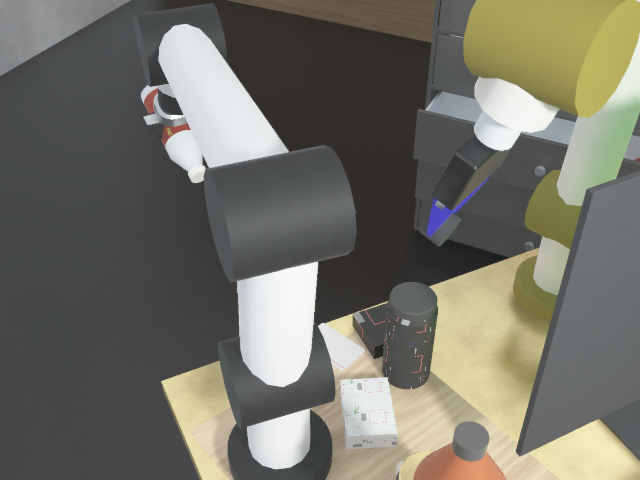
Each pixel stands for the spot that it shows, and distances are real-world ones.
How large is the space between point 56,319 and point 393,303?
56.74 inches

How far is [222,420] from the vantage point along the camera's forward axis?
1.044m

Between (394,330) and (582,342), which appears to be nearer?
(582,342)

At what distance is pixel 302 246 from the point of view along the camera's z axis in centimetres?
65.3

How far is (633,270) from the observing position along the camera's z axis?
748mm

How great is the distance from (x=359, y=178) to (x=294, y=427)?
1845 mm

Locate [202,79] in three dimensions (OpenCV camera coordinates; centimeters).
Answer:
(-13.4, -18.3, 87.6)

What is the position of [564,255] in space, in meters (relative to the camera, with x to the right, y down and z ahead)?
(0.361, 0.023, 1.133)

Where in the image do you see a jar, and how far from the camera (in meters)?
(409, 335), 1.007 meters

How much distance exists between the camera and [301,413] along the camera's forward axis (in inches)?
35.32

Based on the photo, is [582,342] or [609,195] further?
[582,342]

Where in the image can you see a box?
(368, 413)

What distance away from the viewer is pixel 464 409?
3.469 feet

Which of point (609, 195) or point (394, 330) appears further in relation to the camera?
point (394, 330)

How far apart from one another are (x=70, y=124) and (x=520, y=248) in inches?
69.61

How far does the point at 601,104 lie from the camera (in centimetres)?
64.3

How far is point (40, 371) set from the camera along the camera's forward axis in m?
2.017

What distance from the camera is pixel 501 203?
216.7 cm

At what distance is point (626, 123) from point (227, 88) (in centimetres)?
53.1
